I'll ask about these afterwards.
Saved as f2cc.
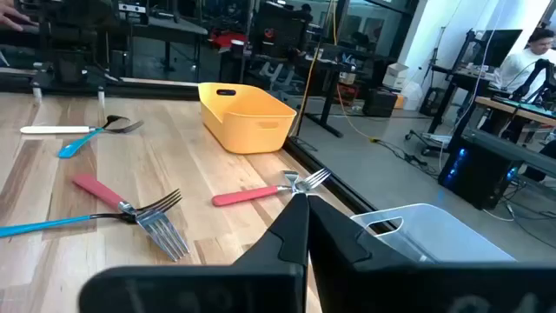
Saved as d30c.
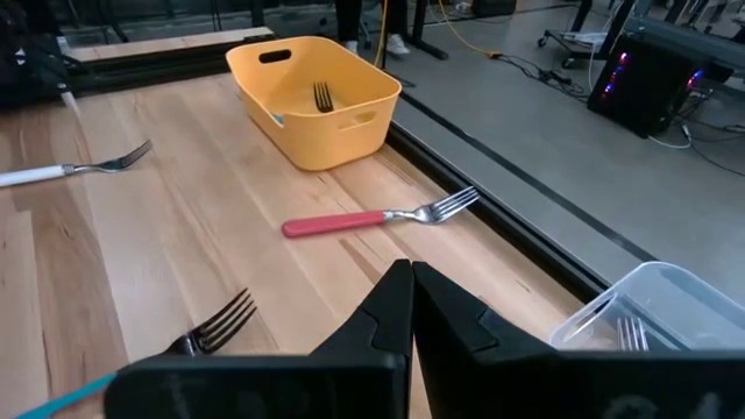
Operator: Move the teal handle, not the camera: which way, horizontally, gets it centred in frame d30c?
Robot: right
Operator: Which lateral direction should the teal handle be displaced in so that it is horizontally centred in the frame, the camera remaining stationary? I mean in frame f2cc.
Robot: right
